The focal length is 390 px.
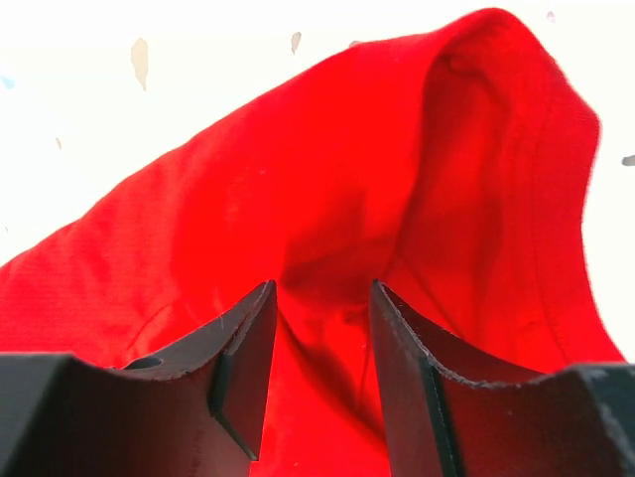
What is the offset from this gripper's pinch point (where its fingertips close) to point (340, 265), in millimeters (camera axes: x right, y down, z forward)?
(7, -10, 4)

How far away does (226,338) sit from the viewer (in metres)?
0.091

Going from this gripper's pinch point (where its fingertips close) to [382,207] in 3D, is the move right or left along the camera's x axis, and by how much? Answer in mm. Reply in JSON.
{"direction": "right", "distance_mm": 22}

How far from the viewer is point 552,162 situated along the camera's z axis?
0.129 meters

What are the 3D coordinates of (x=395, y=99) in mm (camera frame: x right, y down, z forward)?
(22, -46, 124)

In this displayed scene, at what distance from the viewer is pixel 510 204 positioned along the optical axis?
138mm

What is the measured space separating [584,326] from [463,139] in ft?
0.278

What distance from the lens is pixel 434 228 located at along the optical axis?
0.150 metres

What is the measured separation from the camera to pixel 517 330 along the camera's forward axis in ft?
0.504

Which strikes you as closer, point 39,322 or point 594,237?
point 594,237

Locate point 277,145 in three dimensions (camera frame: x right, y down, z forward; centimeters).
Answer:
(-1.7, -3.6, 14.1)

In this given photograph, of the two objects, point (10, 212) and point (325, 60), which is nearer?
point (325, 60)

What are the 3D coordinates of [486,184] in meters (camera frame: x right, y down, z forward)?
(0.057, -0.021, 0.138)

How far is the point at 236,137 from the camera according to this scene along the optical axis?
5.76 inches

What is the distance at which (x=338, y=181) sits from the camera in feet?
0.457

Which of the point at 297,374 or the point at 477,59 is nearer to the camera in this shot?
the point at 477,59

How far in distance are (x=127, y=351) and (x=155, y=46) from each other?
0.515ft

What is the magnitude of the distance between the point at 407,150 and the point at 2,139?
9.22 inches

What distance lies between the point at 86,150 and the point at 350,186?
15.2 cm

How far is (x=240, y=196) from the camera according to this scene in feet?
0.496

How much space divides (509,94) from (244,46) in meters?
0.104

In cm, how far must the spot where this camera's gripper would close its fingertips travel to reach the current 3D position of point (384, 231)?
3.3

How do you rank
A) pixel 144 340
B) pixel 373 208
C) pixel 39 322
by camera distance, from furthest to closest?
pixel 39 322 > pixel 144 340 > pixel 373 208

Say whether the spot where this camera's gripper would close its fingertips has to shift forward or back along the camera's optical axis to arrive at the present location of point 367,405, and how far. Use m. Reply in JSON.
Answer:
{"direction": "forward", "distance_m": 0.029}

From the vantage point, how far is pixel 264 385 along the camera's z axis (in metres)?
0.120

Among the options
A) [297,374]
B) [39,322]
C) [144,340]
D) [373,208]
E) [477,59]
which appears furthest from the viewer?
[39,322]
